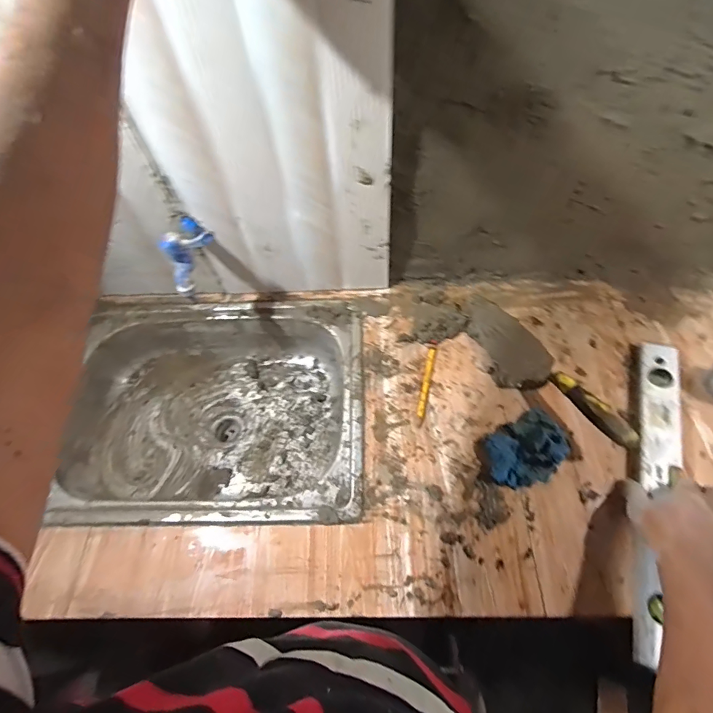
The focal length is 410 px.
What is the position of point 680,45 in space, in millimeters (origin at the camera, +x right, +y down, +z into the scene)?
(375, -359, 479)

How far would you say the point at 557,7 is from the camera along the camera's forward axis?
0.439 m

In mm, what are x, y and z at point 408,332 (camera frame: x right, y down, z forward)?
(93, -44, 744)

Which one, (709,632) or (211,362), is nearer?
(709,632)

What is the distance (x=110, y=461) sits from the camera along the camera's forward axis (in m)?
0.782

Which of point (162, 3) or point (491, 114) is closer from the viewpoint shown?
point (162, 3)

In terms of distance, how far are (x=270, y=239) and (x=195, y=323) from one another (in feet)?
0.779

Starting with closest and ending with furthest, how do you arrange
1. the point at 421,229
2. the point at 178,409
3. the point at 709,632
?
the point at 709,632, the point at 421,229, the point at 178,409

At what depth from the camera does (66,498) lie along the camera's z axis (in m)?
0.634

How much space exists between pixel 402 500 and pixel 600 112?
1.917ft

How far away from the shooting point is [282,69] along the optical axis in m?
0.470

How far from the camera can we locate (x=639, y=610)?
50.6cm

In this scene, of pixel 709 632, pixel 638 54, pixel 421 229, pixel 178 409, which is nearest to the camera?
pixel 709 632

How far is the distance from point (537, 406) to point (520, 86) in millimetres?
447

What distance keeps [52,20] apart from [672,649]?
696mm

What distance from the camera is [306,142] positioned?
55.0 centimetres

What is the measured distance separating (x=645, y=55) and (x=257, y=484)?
2.724ft

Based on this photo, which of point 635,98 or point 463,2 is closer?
point 463,2

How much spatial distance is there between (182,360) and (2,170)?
722mm

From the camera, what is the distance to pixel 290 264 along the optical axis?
76.3cm

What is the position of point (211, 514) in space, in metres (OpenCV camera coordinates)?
(-0.210, 0.229, 0.600)

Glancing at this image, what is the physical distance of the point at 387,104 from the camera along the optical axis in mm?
507

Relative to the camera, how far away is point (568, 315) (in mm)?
752
